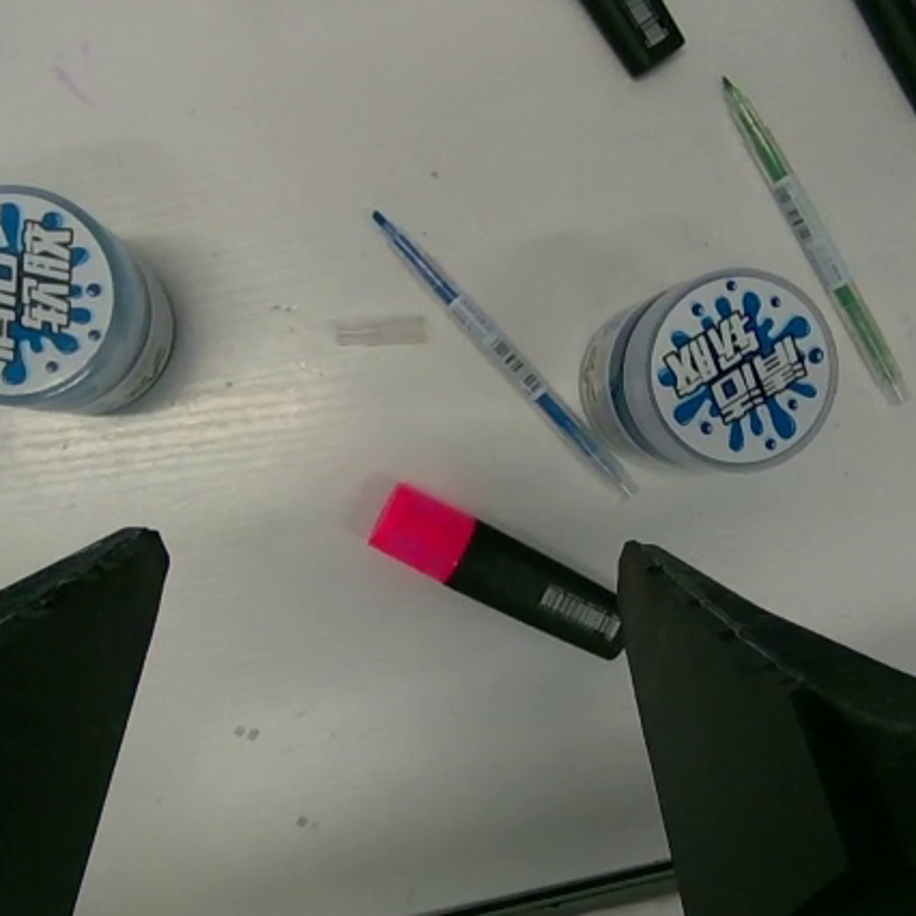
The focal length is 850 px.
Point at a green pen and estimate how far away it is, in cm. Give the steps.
Position in the image: (803, 218)
Edge pixels: (726, 79), (903, 401)
Size in the image = √((903 - 726)² + (401 - 79)²) = 367 px
True size ≈ 14.6 cm
Depth = focal length · true size / size in the image = 850 · 14.6 / 367 = 33.8 cm
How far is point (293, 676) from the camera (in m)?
0.319
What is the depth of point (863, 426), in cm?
33.7
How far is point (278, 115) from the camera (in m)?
0.315
